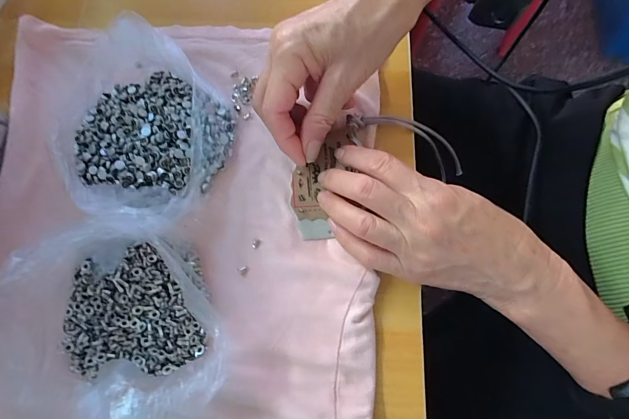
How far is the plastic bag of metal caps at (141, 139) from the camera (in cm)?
24.8
